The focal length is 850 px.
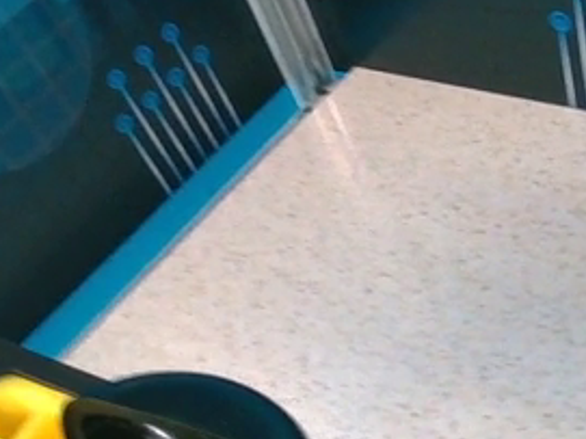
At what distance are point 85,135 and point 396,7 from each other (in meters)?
0.320

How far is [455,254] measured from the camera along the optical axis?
0.673 metres

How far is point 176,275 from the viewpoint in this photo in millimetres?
787

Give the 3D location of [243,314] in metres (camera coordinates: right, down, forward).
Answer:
(-0.042, 0.081, 0.717)

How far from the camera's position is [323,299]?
69.3 cm

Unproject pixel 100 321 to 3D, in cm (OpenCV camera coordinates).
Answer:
(-17.8, 9.5, 78.3)

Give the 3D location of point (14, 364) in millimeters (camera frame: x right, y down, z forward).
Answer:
(-55, 28, 165)

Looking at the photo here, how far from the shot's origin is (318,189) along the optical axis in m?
0.802

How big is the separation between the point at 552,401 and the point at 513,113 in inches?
12.42

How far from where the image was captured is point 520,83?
77.7 cm

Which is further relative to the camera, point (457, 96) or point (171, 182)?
point (171, 182)

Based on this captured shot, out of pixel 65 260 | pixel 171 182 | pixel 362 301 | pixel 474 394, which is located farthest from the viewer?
pixel 171 182

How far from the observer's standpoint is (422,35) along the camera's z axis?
82.6cm

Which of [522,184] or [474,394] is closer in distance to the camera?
[474,394]

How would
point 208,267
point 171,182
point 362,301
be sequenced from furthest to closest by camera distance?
point 171,182 → point 208,267 → point 362,301

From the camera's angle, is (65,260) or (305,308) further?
(65,260)

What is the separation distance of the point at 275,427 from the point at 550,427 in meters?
0.449

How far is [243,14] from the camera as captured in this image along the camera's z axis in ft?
2.995

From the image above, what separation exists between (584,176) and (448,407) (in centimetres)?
23.5

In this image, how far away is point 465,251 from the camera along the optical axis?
2.202 ft

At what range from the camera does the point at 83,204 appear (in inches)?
32.76

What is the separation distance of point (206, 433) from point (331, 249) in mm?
604

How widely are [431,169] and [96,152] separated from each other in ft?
1.055
